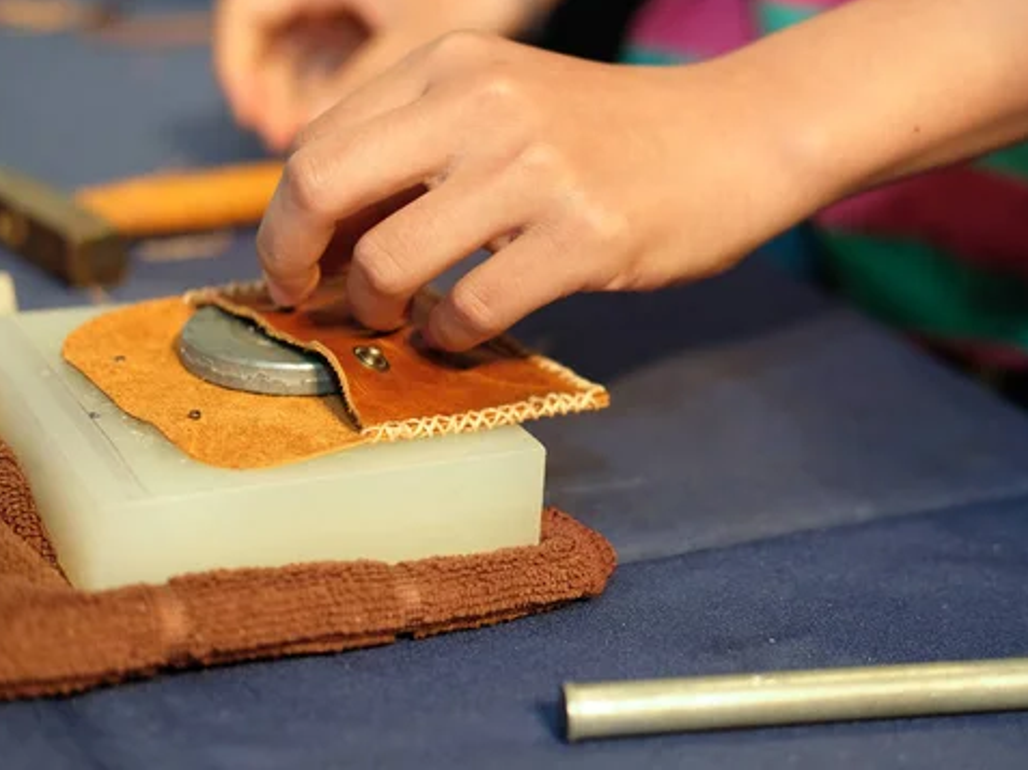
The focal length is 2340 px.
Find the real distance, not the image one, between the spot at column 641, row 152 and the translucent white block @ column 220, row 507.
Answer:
12.5 cm
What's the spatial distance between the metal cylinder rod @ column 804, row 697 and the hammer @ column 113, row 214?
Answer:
About 30.4 cm apart.
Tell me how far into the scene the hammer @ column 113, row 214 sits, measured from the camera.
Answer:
Roughly 68.4 cm.
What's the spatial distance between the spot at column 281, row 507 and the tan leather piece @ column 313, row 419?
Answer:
I'd say 3.0 cm.
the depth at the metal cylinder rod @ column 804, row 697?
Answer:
Roughly 46.5 cm.
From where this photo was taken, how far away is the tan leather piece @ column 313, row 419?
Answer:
The camera is 50.3 cm from the tan leather piece @ column 313, row 419.
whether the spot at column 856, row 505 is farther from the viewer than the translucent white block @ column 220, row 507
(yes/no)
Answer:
Yes.
